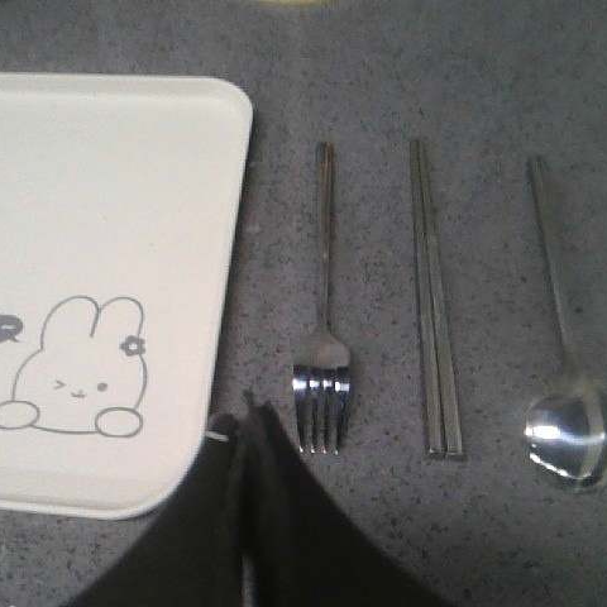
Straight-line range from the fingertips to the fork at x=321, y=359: 165 mm.
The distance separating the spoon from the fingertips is 193 mm.
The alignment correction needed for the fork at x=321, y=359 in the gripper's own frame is 35 mm to the right and 56 mm down.
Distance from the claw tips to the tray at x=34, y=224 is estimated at 255 mm.
